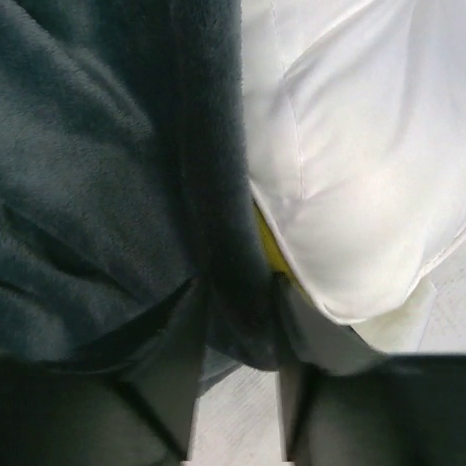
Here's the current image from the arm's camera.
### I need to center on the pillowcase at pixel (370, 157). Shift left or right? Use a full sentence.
Compared with the jaws, the pillowcase at pixel (370, 157) is off to the right.

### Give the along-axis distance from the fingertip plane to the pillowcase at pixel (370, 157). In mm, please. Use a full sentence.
The along-axis distance from the fingertips to the pillowcase at pixel (370, 157) works out to 26 millimetres.

